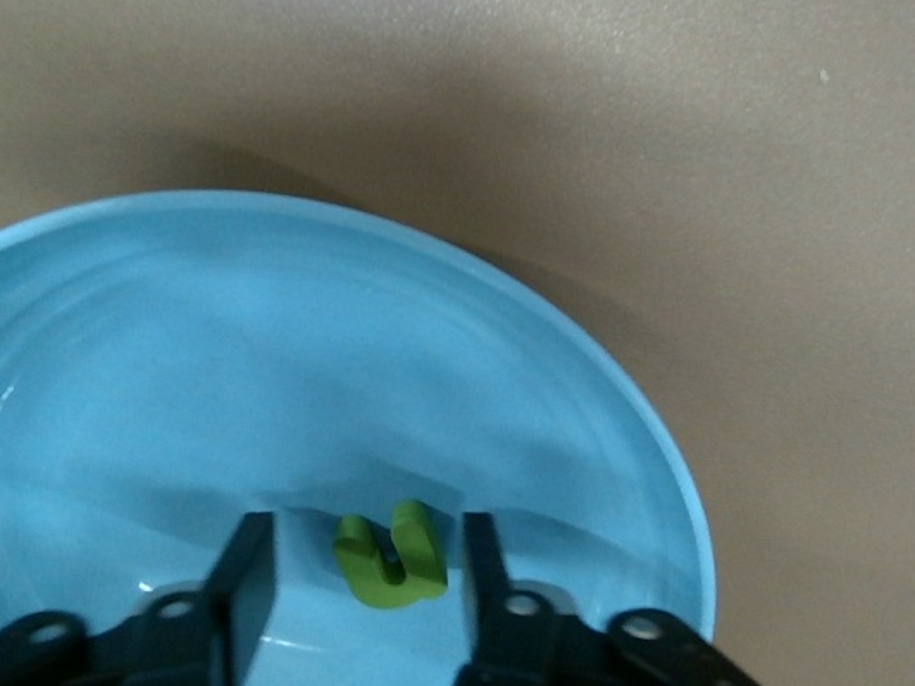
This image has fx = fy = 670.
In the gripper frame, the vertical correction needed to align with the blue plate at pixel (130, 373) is 46mm up.
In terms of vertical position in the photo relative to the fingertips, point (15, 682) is further down.
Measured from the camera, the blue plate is 147mm away.
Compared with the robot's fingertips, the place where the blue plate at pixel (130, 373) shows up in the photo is higher.
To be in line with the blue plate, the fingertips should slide 51mm left.
